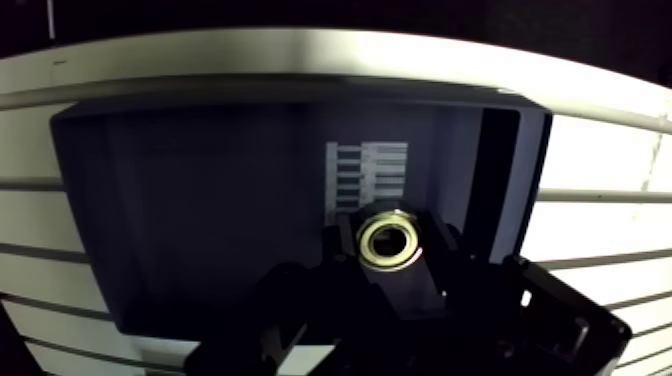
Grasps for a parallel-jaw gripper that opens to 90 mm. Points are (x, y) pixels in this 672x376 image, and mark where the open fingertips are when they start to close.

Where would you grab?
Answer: [[294, 56], [296, 117]]

